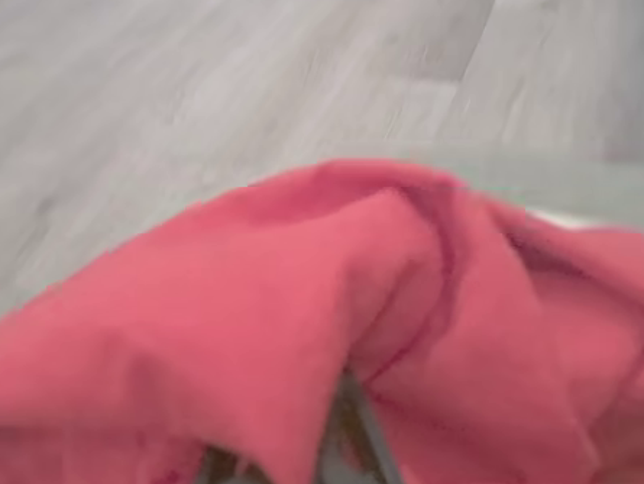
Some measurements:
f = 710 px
Which one is closer up, point <392, 7> or point <264, 386>? Answer: point <264, 386>
Which one is closer up, point <80, 121> or point <332, 438>? Answer: point <332, 438>
For this image, is point <340, 303> less than 220 mm away from the camera? Answer yes or no. Answer: yes
Point <343, 442> is how far from the camera? Use millimetres. Roughly is fine. Just the number. Answer: 87
How far back from the lens is point <281, 290>? Use millimetres. Roughly is fine. Just the number. Answer: 92
